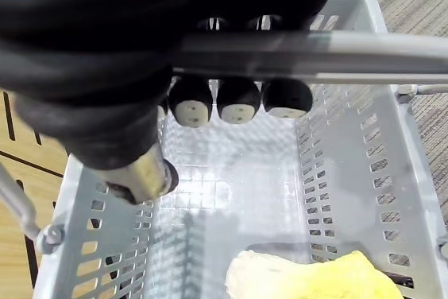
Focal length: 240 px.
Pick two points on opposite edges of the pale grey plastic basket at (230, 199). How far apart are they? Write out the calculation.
Real span ~ 26.1 cm
Edge pixels: (58, 199), (436, 199)
Apparent span = 436 - 58 = 378 px
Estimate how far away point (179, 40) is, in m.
0.07
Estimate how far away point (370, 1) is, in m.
0.21
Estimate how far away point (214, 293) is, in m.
0.31
